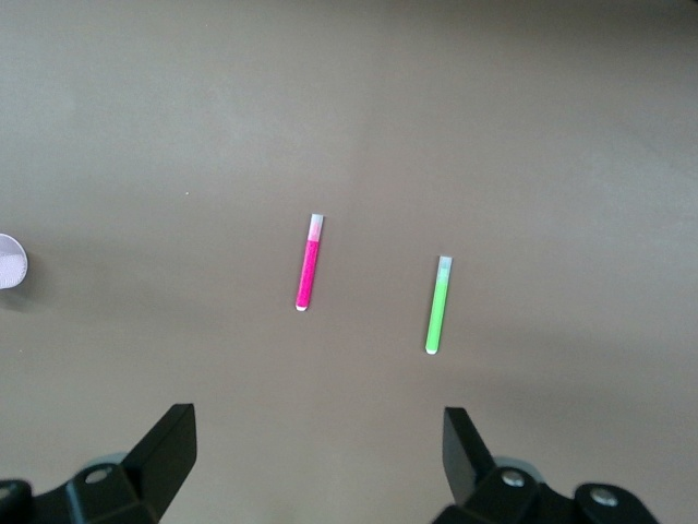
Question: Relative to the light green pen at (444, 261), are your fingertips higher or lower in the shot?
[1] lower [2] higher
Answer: 1

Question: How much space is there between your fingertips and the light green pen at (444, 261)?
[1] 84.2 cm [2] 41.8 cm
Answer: 2

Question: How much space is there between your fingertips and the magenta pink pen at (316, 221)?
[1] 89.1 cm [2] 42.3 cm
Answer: 2

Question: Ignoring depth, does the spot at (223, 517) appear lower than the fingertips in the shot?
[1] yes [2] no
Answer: 1

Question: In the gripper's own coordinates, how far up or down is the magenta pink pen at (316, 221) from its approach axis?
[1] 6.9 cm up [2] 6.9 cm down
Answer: 1

